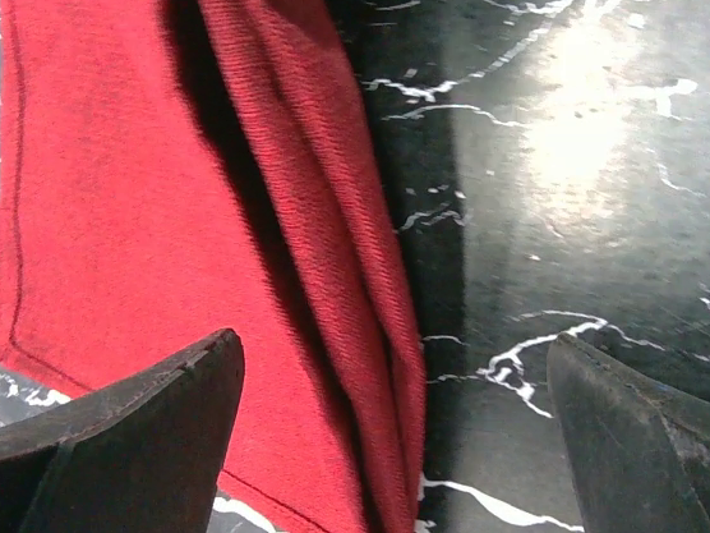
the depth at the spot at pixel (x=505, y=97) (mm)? Around 158 millimetres.
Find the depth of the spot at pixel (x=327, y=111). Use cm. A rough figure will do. 12 centimetres or so.
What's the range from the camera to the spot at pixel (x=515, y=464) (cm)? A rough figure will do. Maybe 17 centimetres.
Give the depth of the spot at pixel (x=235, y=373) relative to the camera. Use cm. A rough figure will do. Approximately 15 centimetres.
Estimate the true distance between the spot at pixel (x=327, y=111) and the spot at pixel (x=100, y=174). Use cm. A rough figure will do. It's about 17 centimetres.
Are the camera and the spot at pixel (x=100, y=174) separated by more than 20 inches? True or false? false
